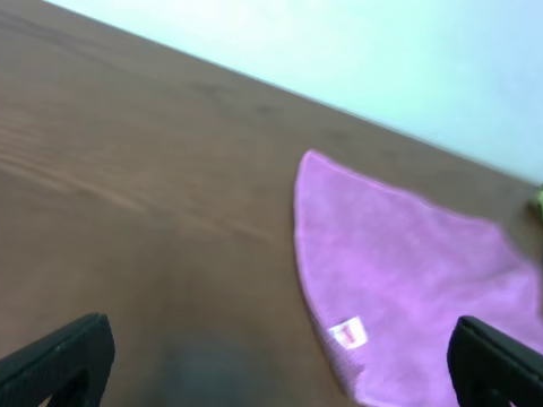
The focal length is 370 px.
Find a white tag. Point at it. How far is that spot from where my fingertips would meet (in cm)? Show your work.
Where the fingertips would meet: at (274, 334), depth ≈ 9.5 cm
White tag: at (348, 332), depth ≈ 29.2 cm
Ahead = object depth - fingertip depth = 29.2 - 9.5 = 19.7 cm
Right of the fingertips ≈ 5.8 cm
Down from the fingertips ≈ 6.9 cm
Total distance = √(ahead² + right² + down²) = √(19.7² + 5.8² + 6.9²) = 21.7 cm
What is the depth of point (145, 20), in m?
0.546
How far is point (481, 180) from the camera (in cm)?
64.0
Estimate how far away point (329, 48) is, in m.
0.577
